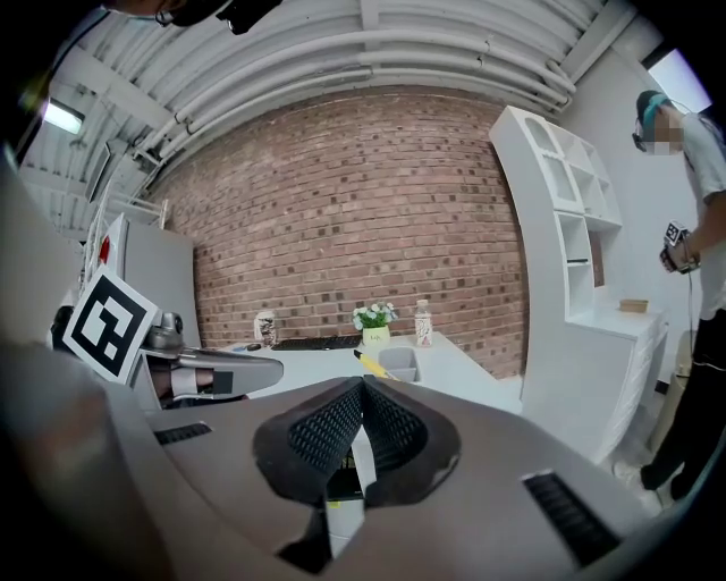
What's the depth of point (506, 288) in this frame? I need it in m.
0.784
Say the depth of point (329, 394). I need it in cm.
8.0
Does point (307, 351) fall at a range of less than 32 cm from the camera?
no
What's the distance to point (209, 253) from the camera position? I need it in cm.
92.6
